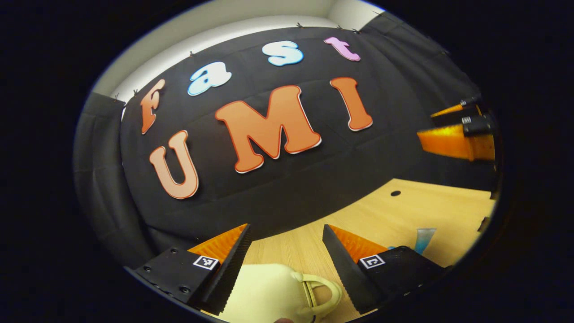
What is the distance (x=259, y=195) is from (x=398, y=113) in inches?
38.51

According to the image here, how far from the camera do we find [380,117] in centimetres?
63.0

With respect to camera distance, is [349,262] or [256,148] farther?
[256,148]

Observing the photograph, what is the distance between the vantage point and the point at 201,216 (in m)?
0.584

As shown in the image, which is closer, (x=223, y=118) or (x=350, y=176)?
(x=223, y=118)

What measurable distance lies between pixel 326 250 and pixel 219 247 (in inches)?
20.00

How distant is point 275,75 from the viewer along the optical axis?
54.1cm

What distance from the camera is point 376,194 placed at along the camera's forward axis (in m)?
0.682

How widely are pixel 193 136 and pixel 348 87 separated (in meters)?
0.783

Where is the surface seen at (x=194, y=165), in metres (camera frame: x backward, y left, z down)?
(-0.547, 0.410, 0.006)

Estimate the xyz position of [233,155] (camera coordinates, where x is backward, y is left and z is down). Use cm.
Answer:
(-56.6, 22.2, -4.1)

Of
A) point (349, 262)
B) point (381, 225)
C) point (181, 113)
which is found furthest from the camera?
point (181, 113)

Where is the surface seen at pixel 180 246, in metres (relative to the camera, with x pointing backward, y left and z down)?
(-0.563, 0.663, 0.586)

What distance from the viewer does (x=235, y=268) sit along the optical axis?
0.077 metres

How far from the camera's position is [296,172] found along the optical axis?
61.5 centimetres

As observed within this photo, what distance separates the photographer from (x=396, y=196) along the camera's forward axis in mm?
556

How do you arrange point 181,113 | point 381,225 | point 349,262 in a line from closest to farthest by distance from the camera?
point 349,262
point 381,225
point 181,113

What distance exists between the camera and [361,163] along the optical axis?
66.0 centimetres

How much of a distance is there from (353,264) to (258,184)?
0.562 m

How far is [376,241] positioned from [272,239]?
501 mm

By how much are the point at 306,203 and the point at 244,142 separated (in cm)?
42.0

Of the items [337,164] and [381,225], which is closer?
[381,225]

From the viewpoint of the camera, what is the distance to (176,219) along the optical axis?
55.4 cm
